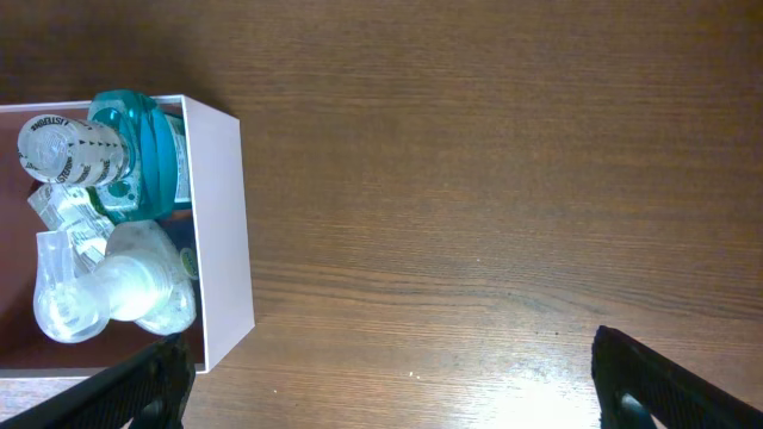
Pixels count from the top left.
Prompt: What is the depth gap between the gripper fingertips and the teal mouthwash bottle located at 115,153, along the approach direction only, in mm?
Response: roughly 120 mm

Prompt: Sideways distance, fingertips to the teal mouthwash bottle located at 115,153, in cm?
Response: left by 13.6 cm

